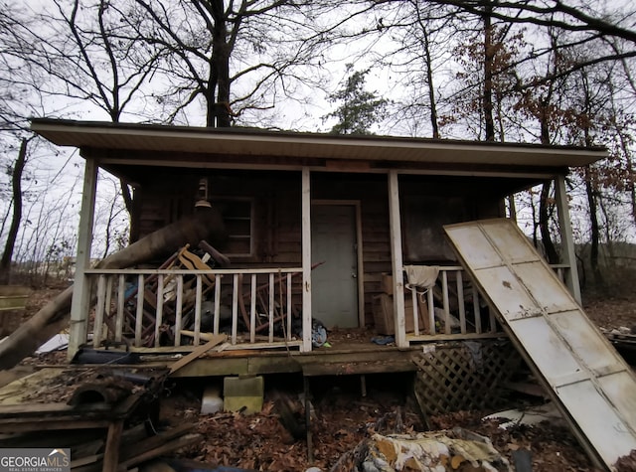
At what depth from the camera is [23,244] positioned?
11414 mm

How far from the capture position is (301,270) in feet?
13.1

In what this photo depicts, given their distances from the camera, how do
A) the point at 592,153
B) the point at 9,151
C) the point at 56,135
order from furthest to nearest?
the point at 9,151 > the point at 592,153 > the point at 56,135

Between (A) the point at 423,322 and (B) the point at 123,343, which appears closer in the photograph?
(B) the point at 123,343

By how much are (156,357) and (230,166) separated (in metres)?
2.45

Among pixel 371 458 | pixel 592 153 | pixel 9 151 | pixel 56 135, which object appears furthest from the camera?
pixel 9 151

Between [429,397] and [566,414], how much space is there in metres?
1.33

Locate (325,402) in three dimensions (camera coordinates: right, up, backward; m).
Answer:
(0.09, -2.08, -3.98)

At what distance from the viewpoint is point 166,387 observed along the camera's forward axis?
3701mm

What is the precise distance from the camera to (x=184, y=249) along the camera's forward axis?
444cm

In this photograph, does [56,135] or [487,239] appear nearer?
[56,135]

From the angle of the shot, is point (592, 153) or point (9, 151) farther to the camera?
point (9, 151)

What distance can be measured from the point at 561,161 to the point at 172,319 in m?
5.76

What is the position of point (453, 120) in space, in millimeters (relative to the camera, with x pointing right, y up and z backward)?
(4663, 3962, -10984)

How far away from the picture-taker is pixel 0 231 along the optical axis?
36.9ft

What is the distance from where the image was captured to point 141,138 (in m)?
3.64

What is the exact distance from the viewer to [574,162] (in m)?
4.52

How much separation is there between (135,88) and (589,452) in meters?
14.1

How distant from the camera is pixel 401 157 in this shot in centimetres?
426

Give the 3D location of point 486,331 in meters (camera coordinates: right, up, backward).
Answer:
(2.37, -1.34, -4.49)

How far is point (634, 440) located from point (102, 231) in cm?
1950

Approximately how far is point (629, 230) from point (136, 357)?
51.6 feet

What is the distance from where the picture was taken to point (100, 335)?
3.77 metres
